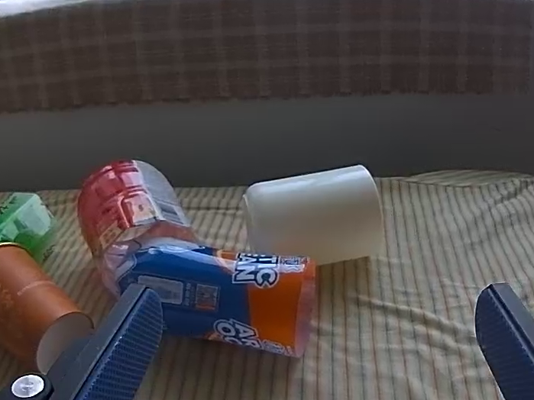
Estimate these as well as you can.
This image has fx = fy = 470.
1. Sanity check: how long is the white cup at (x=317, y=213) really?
3.8 inches
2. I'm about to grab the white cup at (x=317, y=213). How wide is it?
2.6 inches
